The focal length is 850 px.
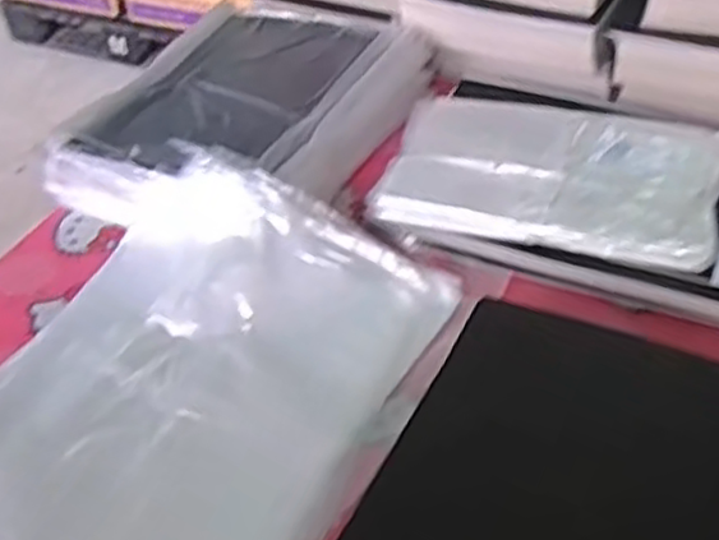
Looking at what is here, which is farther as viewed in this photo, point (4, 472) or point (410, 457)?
point (4, 472)

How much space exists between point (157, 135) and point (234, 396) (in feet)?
1.214

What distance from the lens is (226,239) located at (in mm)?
866

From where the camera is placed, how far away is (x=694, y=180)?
88.0 centimetres

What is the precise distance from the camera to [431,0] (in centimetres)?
116.7

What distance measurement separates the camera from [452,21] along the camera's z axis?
45.79 inches

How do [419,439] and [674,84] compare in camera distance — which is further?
[674,84]

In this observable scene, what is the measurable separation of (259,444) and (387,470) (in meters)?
0.144

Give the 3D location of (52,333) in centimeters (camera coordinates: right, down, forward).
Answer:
(-29.9, 6.2, 83.1)

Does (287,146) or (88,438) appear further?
(287,146)

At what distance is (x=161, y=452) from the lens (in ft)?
2.337

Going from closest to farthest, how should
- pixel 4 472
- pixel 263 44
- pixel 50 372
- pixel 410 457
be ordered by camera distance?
pixel 410 457 → pixel 4 472 → pixel 50 372 → pixel 263 44

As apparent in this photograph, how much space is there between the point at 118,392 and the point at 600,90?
0.732 meters

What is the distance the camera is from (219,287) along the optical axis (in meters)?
0.843

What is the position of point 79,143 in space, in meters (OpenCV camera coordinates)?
(-0.312, -0.141, 0.952)

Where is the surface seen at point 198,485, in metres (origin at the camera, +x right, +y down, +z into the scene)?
(-0.129, 0.173, 0.684)

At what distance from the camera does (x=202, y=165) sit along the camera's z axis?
0.906 metres

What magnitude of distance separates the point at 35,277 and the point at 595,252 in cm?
58.1

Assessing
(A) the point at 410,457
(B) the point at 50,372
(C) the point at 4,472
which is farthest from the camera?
(B) the point at 50,372

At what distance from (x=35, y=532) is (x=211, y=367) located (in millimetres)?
208

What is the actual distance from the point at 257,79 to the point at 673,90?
52.5 centimetres

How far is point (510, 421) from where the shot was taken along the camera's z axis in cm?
63.0

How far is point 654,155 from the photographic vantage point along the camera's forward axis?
909 millimetres
